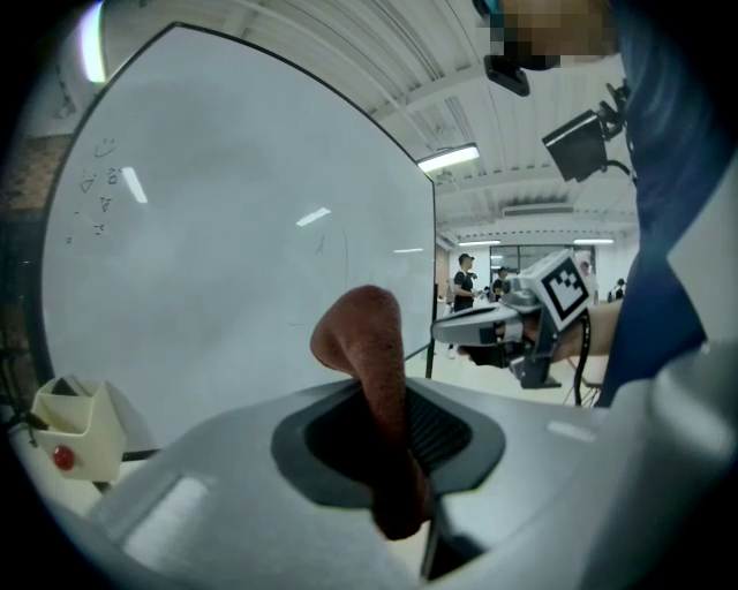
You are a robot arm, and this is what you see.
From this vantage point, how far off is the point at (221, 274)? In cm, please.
23.0 centimeters

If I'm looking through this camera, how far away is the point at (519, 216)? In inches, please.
98.2 inches

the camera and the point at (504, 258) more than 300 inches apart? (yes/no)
no

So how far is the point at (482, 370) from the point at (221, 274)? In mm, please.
2633 millimeters

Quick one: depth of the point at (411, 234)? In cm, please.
68.4 centimeters

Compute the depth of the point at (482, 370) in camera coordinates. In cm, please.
201.4 centimeters

